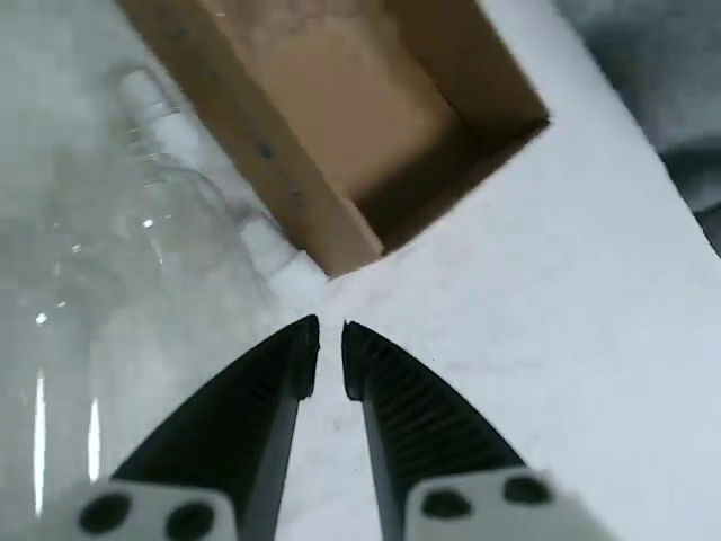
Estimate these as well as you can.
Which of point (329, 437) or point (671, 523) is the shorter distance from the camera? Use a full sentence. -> Of the two, point (329, 437) and point (671, 523), the one nearest the camera is point (329, 437).
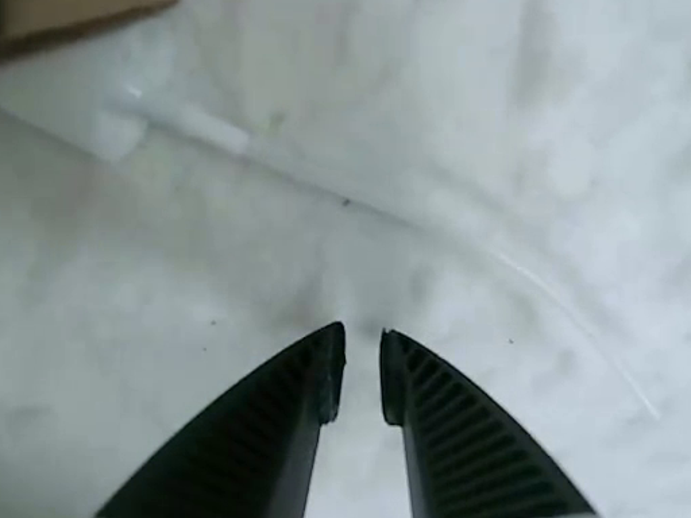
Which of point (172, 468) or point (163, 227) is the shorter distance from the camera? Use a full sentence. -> Of the two, point (172, 468) and point (163, 227), the one nearest the camera is point (172, 468).
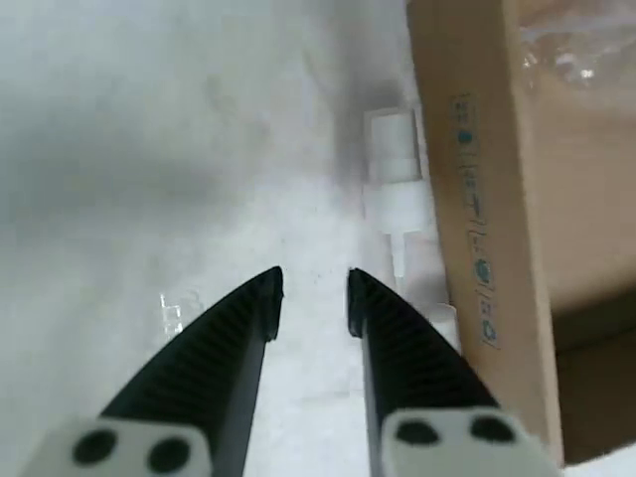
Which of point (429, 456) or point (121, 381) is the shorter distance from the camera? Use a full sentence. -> Of the two, point (429, 456) and point (121, 381), the one nearest the camera is point (429, 456).
